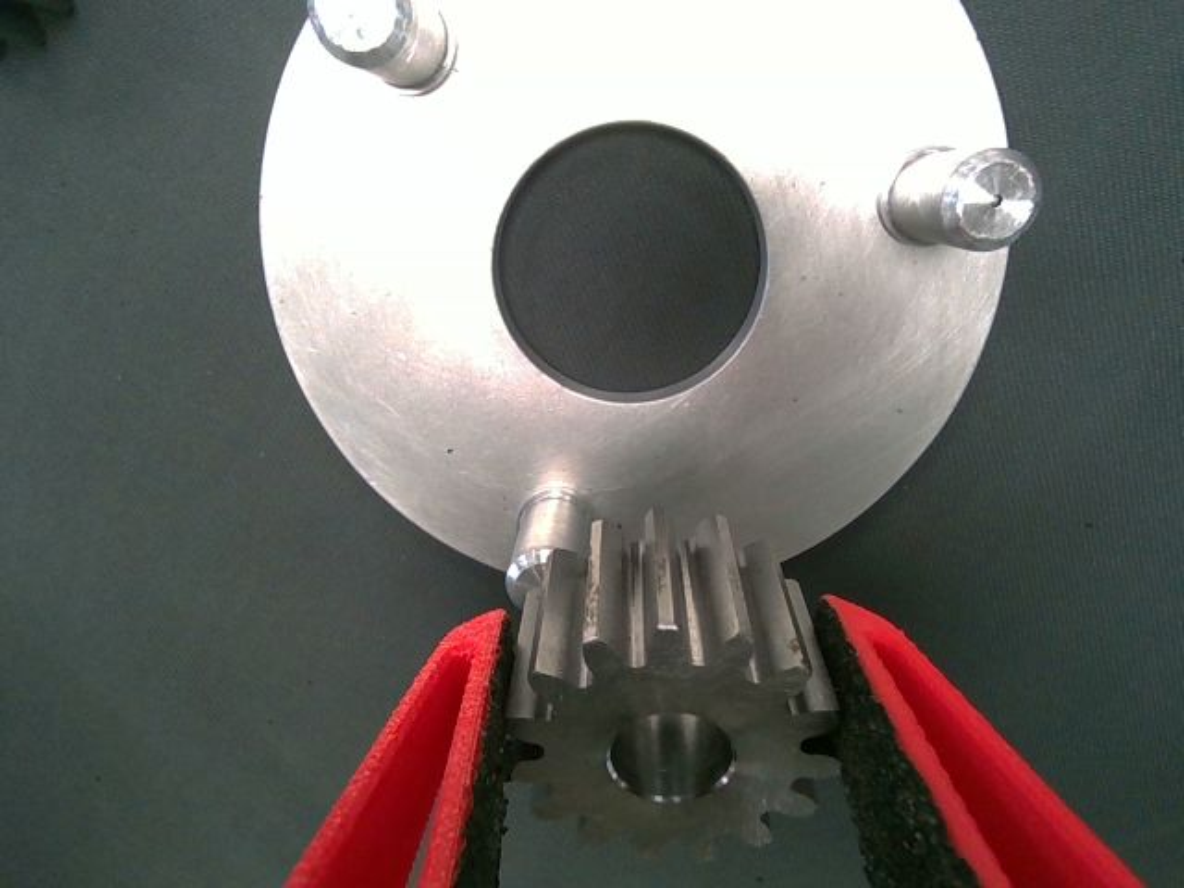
Comparing how far the pins and the disc are from the camera, the nearer is the pins.
